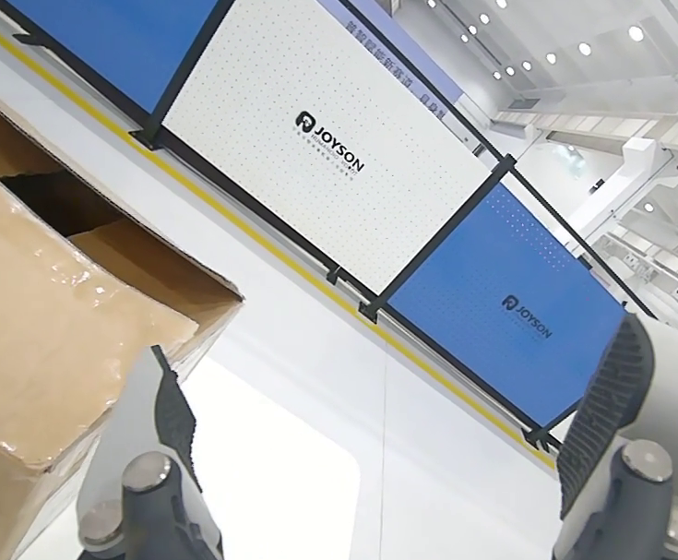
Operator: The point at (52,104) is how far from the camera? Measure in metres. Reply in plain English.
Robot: 2.11 metres from the camera.
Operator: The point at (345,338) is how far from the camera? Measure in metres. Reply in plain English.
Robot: 2.19 metres from the camera.
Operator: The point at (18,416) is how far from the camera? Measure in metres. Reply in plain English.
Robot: 0.23 metres from the camera.
